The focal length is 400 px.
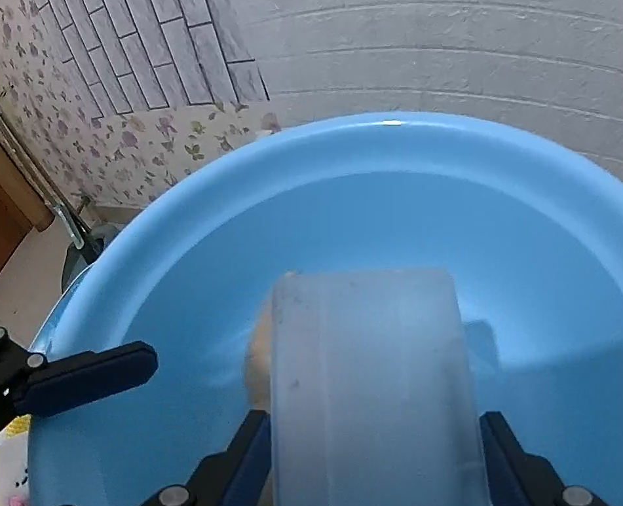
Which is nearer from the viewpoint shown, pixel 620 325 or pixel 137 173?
pixel 620 325

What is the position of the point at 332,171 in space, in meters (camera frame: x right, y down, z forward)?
(0.010, -0.042, 0.207)

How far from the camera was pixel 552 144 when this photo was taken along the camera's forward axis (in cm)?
14.7

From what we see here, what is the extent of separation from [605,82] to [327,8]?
0.423 m

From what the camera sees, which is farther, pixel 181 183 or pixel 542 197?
pixel 181 183

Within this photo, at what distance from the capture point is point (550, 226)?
15.1 centimetres

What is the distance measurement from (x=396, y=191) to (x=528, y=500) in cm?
16.1

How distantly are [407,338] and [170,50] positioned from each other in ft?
2.758

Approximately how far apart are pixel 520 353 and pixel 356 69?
1.872ft

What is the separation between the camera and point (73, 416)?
132 mm

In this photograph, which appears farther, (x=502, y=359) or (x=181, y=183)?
(x=181, y=183)

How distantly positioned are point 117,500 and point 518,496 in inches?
5.45

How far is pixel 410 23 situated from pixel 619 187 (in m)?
0.499

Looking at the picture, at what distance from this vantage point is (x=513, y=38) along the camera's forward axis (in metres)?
0.451

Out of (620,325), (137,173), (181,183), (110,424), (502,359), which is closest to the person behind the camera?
(620,325)

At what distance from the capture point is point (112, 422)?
0.479 feet

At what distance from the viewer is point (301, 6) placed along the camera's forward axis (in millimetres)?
562

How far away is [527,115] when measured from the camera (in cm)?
52.8

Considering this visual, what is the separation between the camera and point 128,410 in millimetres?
157

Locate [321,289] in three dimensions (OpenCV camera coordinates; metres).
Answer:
(0.003, 0.011, 0.124)

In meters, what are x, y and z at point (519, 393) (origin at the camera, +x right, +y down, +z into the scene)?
(0.095, 0.063, 0.159)

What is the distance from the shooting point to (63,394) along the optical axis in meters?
0.120

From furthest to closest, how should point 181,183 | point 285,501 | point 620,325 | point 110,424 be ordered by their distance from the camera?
point 181,183 → point 110,424 → point 620,325 → point 285,501
